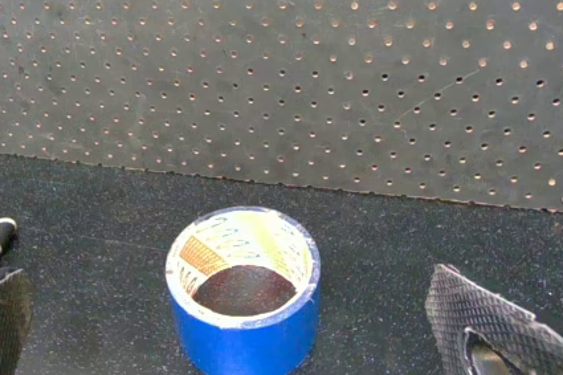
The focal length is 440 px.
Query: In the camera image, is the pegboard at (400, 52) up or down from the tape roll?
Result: up
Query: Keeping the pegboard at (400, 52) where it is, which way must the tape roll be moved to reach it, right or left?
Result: right
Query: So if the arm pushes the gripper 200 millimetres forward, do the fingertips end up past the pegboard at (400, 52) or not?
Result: No.
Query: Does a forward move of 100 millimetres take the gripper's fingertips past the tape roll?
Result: Yes.
